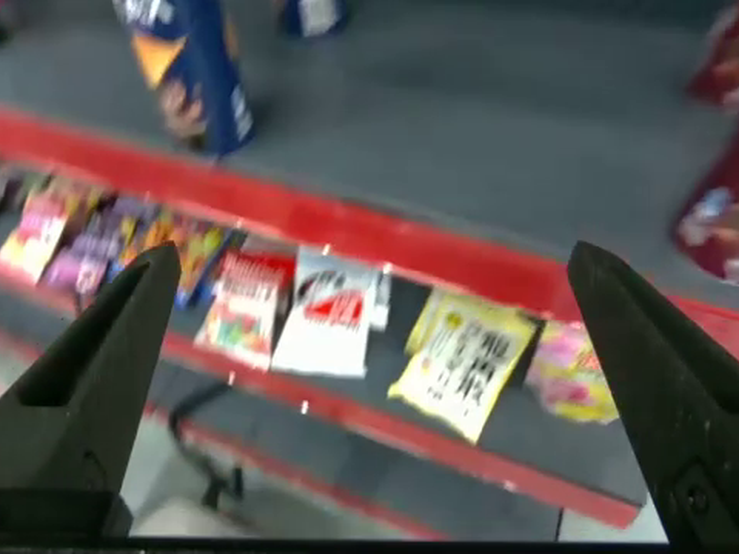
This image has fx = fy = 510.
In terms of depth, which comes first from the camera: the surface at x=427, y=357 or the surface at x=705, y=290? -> The surface at x=705, y=290
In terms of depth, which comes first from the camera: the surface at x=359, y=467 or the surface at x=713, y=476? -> The surface at x=713, y=476
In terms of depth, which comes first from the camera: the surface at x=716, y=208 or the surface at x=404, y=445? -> The surface at x=716, y=208
